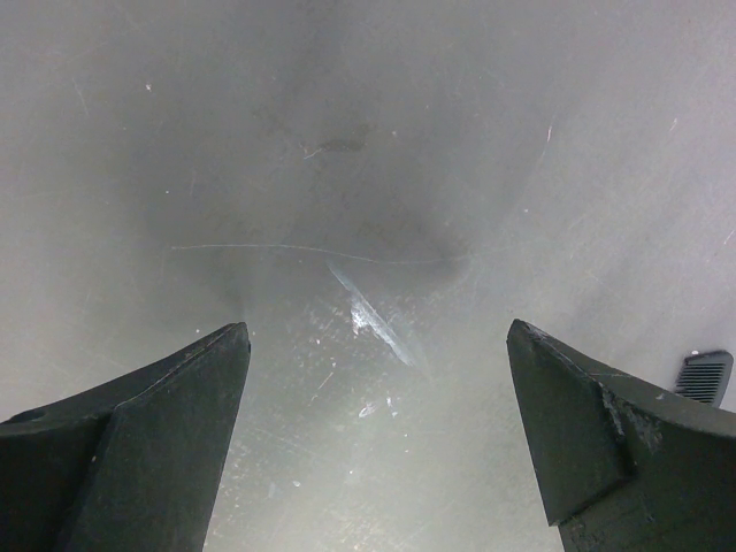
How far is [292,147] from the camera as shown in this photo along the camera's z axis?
0.140m

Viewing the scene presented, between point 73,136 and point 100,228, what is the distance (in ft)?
0.088

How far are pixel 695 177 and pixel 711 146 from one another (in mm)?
13

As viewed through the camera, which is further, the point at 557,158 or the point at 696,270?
the point at 696,270

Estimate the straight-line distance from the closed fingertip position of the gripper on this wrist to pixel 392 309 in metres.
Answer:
0.023

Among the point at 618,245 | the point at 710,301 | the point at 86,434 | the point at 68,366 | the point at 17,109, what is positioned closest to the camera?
the point at 86,434

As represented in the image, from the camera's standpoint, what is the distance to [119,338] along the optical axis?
149 millimetres

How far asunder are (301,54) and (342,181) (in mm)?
39

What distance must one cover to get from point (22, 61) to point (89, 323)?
0.253ft

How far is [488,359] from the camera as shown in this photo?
7.49 inches

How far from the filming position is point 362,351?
0.571 ft

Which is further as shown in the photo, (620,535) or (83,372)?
(83,372)

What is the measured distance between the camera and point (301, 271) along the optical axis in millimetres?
156

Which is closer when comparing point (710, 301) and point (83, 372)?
point (83, 372)

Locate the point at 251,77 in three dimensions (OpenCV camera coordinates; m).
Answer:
(-0.036, -0.058, 0.130)

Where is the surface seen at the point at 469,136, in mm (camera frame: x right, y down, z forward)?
(33, -48, 153)

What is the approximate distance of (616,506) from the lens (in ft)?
0.268

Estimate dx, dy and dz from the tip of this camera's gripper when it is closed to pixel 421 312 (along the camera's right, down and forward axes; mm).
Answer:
(17, -5, 25)

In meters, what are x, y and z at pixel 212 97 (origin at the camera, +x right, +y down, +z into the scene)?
(-0.047, -0.052, 0.130)

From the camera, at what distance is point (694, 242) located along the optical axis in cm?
19.4

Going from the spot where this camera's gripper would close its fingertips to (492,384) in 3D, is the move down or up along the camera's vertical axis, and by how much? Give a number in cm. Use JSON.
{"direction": "down", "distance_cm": 2.8}

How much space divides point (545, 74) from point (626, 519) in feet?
0.439

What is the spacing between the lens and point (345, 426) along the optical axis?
0.608 feet

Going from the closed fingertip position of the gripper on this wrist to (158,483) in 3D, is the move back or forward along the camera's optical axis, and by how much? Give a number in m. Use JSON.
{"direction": "back", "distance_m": 0.059}

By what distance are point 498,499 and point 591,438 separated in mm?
157

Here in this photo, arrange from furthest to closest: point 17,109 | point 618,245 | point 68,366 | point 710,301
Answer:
1. point 710,301
2. point 618,245
3. point 68,366
4. point 17,109

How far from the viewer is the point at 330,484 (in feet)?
0.640
